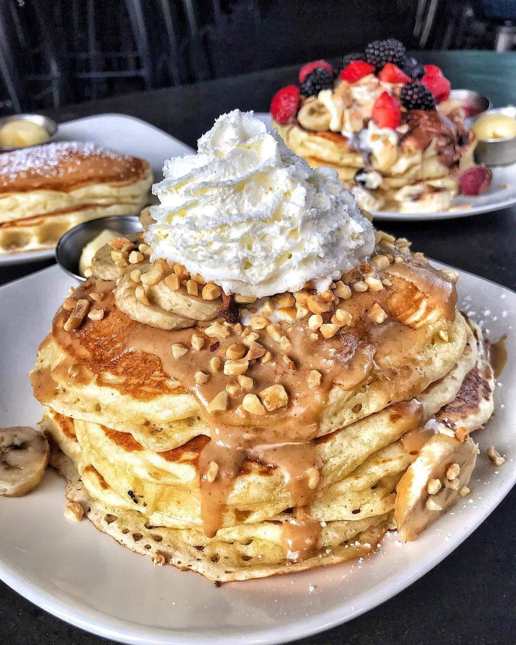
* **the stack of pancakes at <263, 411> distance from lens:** 28.5 cm.
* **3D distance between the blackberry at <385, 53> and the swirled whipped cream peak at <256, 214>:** 28.6 cm.
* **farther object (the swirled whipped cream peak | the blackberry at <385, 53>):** The blackberry.
